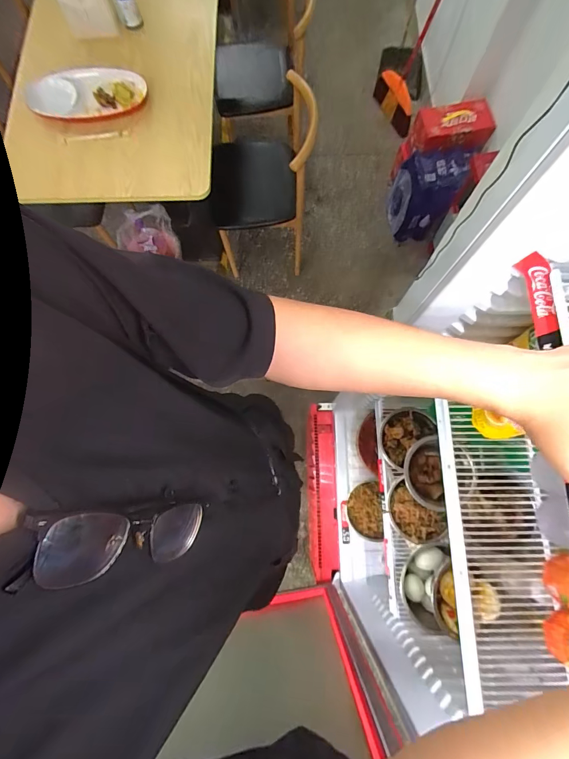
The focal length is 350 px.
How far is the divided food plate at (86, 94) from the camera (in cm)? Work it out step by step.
Edges: (26, 100), (148, 89)
Physical size ≈ 33.0 cm
Apparent size = √((148 - 26)² + (100 - 89)²) = 122 px
Depth = focal length · physical size / apparent size = 350 · 33.0 / 122 = 94.7 cm
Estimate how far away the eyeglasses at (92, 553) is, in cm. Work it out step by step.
Edges: (19, 525), (203, 516)
Physical size ≈ 12.5 cm
Apparent size = √((203 - 19)² + (525 - 516)²) = 184 px
Depth = focal length · physical size / apparent size = 350 · 12.5 / 184 = 23.8 cm
